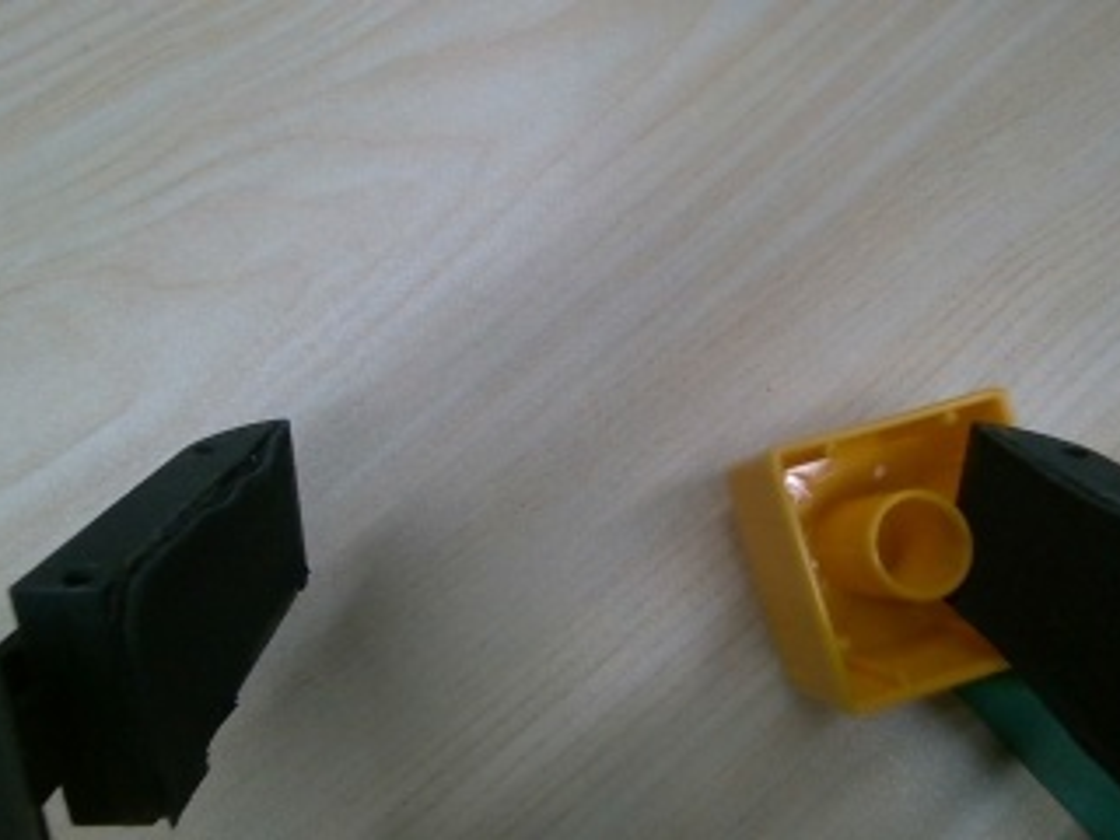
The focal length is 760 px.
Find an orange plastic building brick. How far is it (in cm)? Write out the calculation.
Position in the image: (859, 540)
Endpoints: (863, 427), (934, 691)
Span in the image = sqrt((934 - 863)^2 + (691 - 427)^2) = 273 px
Real span: about 3.4 cm
Distance = focal length * real span / span in the image = 760 * 3.4 / 273 = 9.5 cm
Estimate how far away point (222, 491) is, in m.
0.07
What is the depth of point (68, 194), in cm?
12.7
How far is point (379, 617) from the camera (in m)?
0.11
